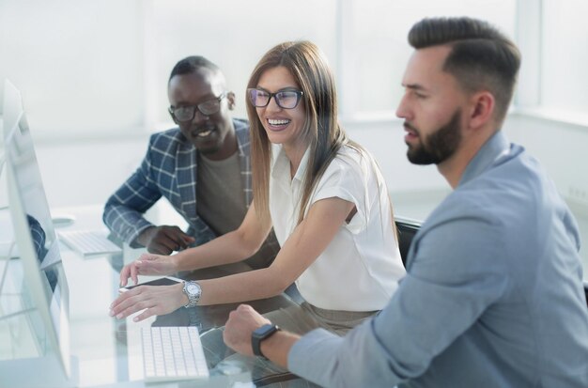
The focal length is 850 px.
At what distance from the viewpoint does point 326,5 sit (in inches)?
255

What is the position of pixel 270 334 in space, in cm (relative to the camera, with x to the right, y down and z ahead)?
(-4, 26, 157)

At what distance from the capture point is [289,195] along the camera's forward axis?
7.40ft

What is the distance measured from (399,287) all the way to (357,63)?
546 cm

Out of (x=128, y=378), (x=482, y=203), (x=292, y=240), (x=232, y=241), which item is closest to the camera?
(x=482, y=203)

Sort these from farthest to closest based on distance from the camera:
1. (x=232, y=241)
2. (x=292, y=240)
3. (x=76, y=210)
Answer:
(x=76, y=210), (x=232, y=241), (x=292, y=240)

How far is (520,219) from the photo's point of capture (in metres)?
1.31

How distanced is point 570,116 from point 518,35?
0.94m

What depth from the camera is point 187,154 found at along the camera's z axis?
9.38ft

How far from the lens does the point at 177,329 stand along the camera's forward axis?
189cm

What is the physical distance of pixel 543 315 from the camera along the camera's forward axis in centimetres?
134

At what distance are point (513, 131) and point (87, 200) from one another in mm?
3362

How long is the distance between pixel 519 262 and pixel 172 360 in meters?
0.75

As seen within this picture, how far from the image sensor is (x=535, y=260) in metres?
1.31

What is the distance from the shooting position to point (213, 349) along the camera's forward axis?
1774mm

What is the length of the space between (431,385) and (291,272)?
65 cm

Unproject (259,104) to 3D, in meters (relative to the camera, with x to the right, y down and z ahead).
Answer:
(-0.09, -0.23, 2.22)

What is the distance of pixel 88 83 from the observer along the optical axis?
5.98 meters

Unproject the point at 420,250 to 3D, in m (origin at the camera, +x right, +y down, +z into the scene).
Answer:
(0.20, 0.09, 1.33)

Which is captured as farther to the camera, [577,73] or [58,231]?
[577,73]

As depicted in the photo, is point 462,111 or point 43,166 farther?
point 43,166

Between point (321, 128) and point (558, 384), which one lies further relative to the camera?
point (321, 128)

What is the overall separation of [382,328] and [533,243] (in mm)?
266
